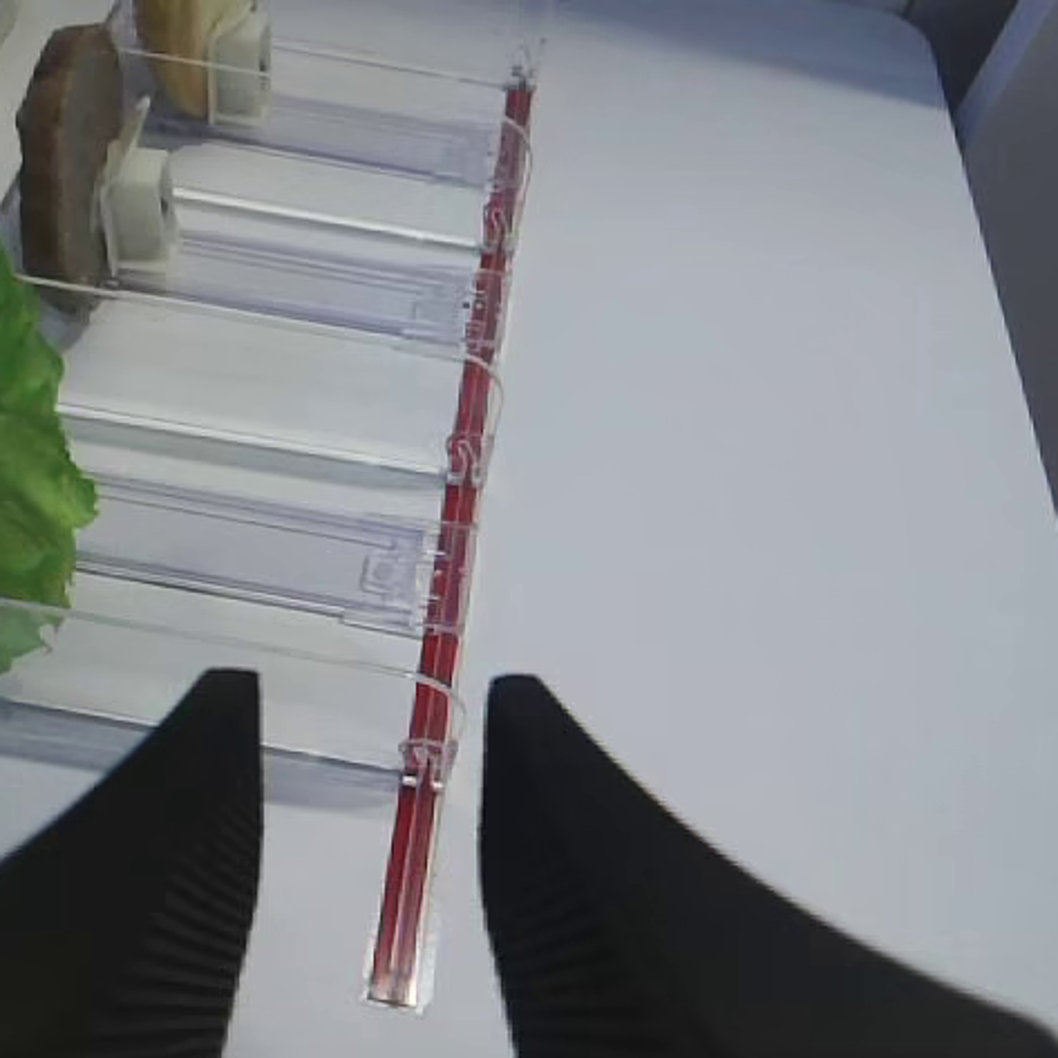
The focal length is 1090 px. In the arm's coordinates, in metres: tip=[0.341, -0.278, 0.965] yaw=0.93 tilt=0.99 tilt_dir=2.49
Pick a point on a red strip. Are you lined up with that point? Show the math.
Red strip: pixel (417, 810)
Spot straight below the gripper: (366, 1018)
Error right in the image ≈ 0.013 m
Error up in the image ≈ 0.051 m
Image right, in the arm's axes = (cos(yaw), sin(yaw)) = (cos(0.93), sin(0.93)) = (0.598, 0.802)
Image up, in the arm's axes = (-sin(yaw), cos(yaw)) = (-0.802, 0.598)
Move = error right * image right + error up * image up = 0.013 * (0.598, 0.802) + 0.051 * (-0.802, 0.598) = (-0.033, 0.041) m
Target = tip + move = (0.341, -0.278) + (-0.033, 0.041) = (0.308, -0.237) m
Distance to move = sqrt((-0.033)^2 + 0.041^2) = 0.053 m
Lined up (within 0.02 m)? 0.053 >= 0.02, so no
